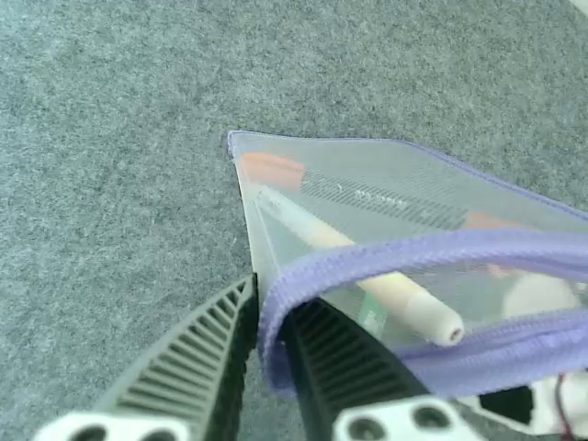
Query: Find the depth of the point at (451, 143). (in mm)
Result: It's 339 millimeters away.
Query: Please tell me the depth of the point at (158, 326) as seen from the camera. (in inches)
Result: The point at (158, 326) sits about 10.4 inches away.
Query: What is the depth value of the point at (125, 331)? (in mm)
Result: I'd estimate 258 millimeters.
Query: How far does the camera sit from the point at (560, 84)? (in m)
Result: I'd estimate 0.379 meters.
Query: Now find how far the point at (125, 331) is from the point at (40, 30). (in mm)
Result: It's about 194 millimeters.
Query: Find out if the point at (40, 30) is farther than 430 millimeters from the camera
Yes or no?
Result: No.
